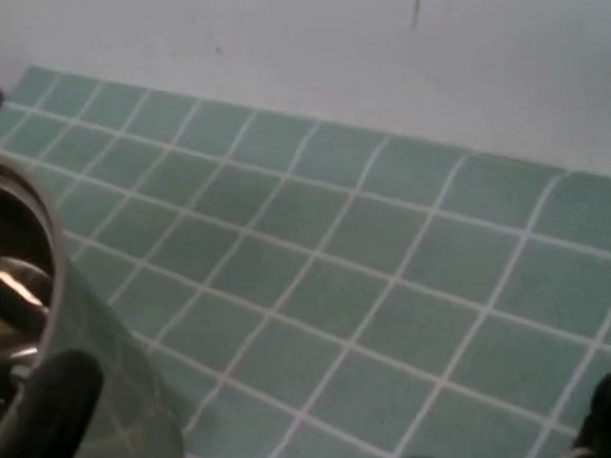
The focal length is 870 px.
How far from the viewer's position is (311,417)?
390mm

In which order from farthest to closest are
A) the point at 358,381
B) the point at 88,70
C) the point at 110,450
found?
the point at 88,70 → the point at 358,381 → the point at 110,450

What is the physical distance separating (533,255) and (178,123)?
9.52 inches

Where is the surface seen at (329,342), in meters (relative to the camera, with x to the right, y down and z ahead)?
(0.012, 0.055, 0.416)

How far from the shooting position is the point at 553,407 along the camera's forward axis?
0.359 meters

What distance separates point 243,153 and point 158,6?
0.094 m

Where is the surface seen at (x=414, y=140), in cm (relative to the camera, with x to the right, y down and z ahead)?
(5.4, -4.4, 44.1)

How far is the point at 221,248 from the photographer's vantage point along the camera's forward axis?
485 millimetres

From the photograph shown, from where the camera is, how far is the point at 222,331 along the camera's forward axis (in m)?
0.442

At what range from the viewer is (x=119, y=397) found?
316 millimetres

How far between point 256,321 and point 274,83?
0.429ft

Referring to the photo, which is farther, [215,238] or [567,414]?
[215,238]

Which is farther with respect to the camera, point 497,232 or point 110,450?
point 497,232

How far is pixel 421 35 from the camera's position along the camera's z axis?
0.380 m

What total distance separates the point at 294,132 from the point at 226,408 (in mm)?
169

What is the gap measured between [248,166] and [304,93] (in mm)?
67

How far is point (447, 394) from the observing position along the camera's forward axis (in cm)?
37.8

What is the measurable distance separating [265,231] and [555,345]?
0.569 feet

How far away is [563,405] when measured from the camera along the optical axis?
1.176 feet

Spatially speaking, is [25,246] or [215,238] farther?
[215,238]

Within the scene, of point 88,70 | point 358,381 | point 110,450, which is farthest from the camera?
point 88,70

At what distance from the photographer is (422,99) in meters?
0.412

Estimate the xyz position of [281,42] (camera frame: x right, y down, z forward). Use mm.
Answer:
(-12, -93, 443)
